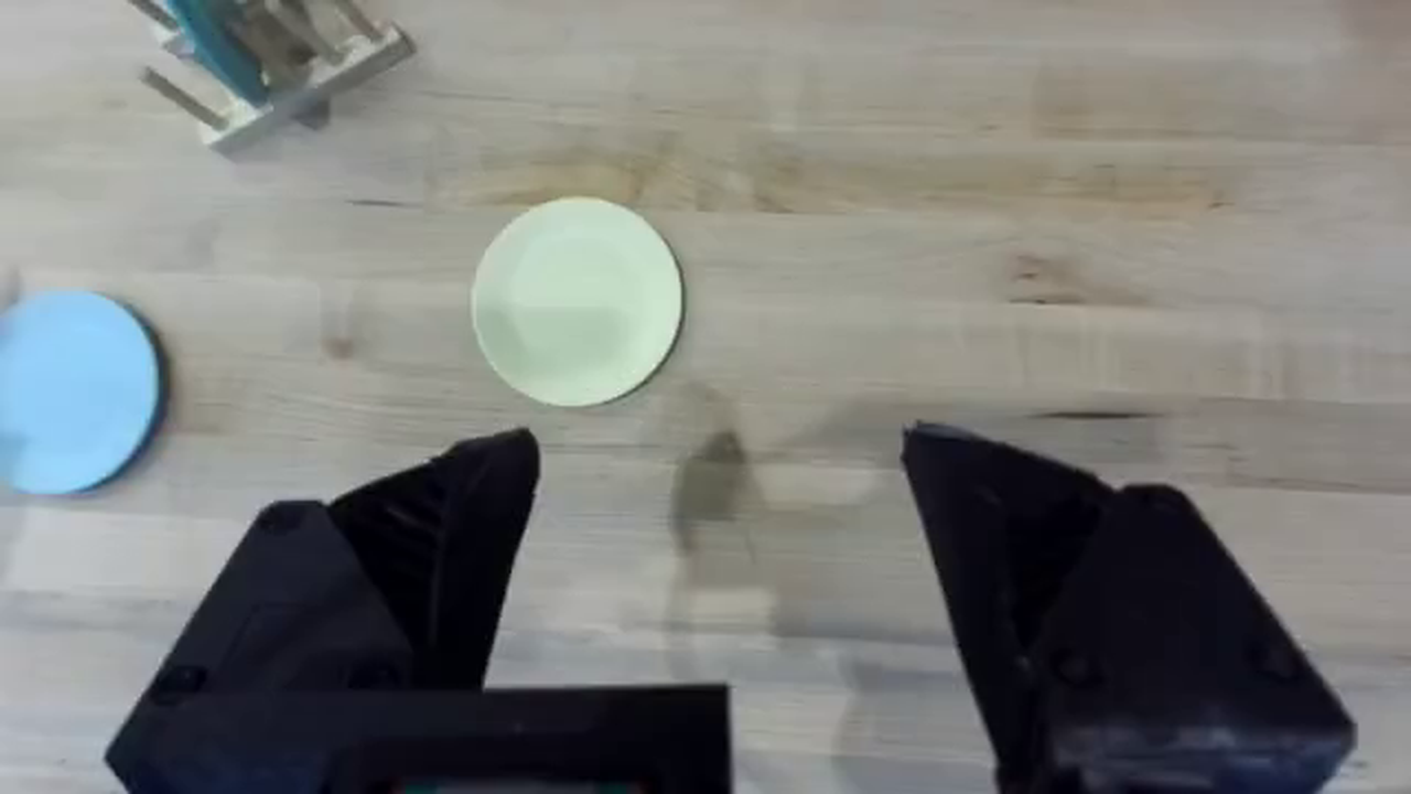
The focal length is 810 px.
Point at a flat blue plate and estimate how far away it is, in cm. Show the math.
Pixel: (71, 387)
Edges: (84, 292), (84, 492)
Size in the image = 492 − 292 = 200 px
Actual size ≈ 11.4 cm
Depth = focal length × actual size ÷ size in the image = 810 × 11.4 ÷ 200 = 46.2 cm
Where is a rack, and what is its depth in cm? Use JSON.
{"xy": [263, 54], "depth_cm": 41.8}
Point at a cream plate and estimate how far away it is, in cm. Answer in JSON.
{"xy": [576, 298], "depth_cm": 43.6}
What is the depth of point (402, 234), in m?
0.45
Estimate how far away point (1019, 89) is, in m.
0.44
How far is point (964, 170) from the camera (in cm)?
43.4
